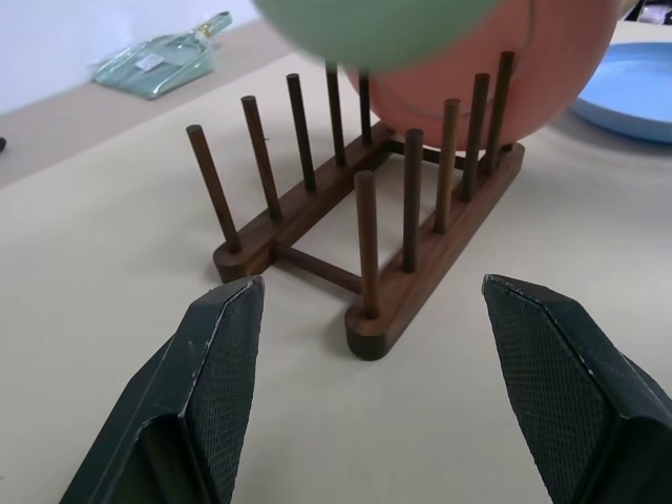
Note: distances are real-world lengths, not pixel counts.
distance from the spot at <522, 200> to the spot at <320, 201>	0.139 meters
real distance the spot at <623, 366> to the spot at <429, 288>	0.162 meters
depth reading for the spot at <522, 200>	0.287 meters
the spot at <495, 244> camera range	0.256 meters
